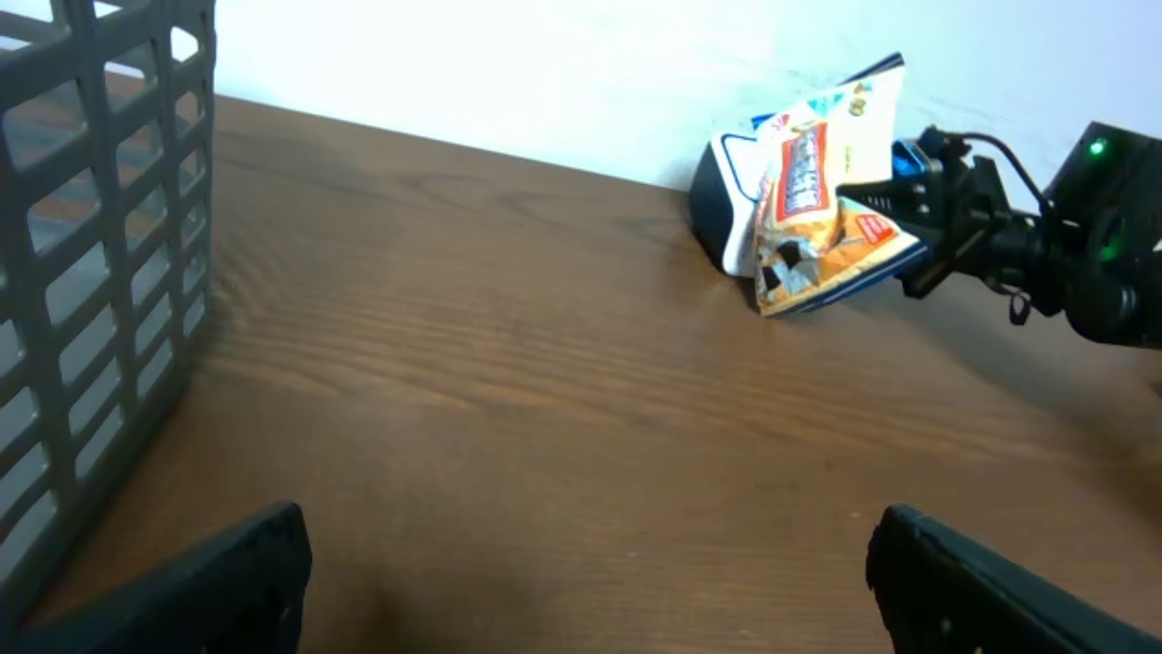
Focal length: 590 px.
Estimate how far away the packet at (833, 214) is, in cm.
47.1
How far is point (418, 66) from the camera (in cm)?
52.5
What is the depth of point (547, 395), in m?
0.34
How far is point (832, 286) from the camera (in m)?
0.44
